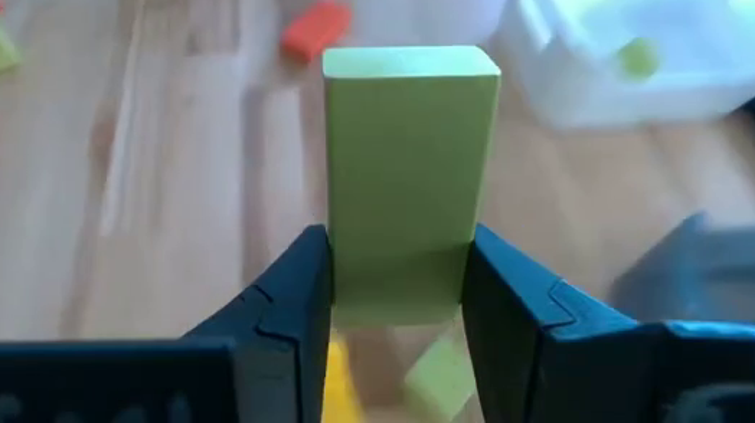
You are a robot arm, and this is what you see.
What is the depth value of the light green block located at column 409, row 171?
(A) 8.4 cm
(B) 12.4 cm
A
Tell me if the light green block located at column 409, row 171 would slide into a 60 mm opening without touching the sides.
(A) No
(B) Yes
B
